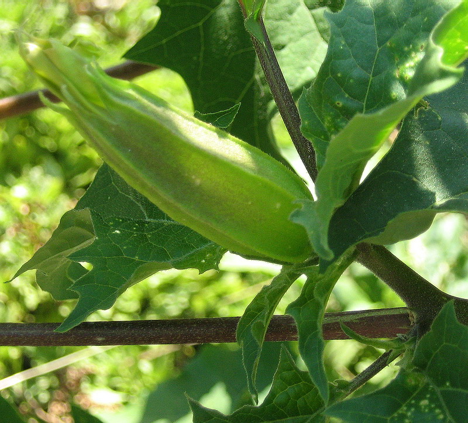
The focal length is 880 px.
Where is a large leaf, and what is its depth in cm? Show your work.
Pixel: (114, 247)
Endpoints: (14, 275), (193, 231)
Apparent span = sqrt((193 - 14)^2 + (275 - 231)^2) = 184 px
True span ≈ 2.9 cm
Distance = focal length * true span / apparent span = 880 * 2.9 / 184 = 13.9 cm
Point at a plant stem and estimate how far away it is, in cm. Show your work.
Pixel: (285, 100)
Endpoints: (259, 17), (314, 180)
Apparent span = sqrt((314 - 259)^2 + (180 - 17)^2) = 172 px
True span ≈ 2.6 cm
Distance = focal length * true span / apparent span = 880 * 2.6 / 172 = 13.3 cm
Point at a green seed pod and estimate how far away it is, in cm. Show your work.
Pixel: (178, 159)
Endpoints: (21, 49), (309, 250)
Apparent span = sqrt((309 - 21)^2 + (250 - 49)^2) = 351 px
True span ≈ 4.5 cm
Distance = focal length * true span / apparent span = 880 * 4.5 / 351 = 11.3 cm
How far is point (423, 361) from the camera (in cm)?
12.0
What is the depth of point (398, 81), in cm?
12.1
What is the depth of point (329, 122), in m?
0.12
